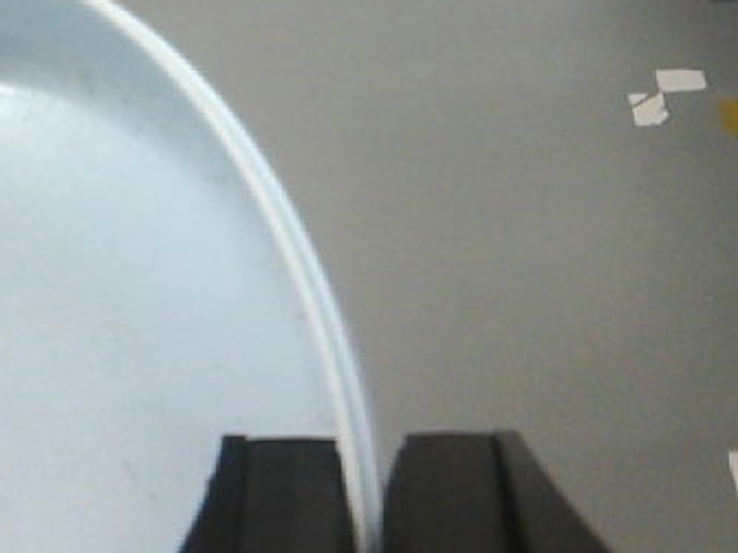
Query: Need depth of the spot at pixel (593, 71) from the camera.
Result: 1.67 m
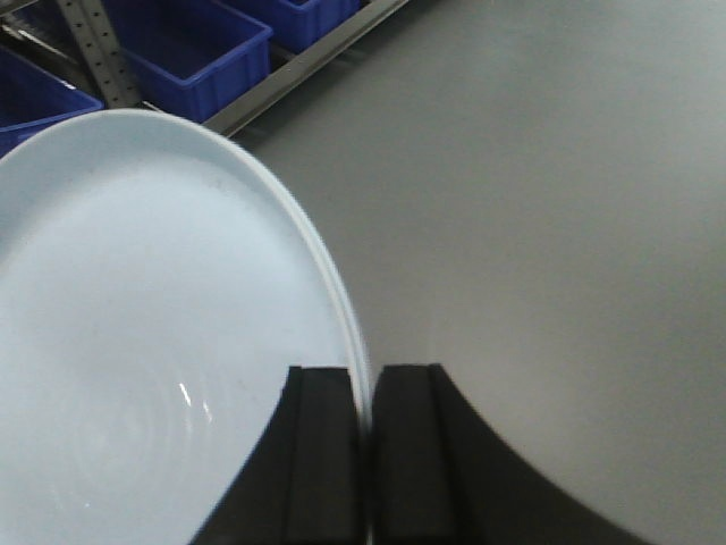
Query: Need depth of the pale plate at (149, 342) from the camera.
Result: 0.18 m
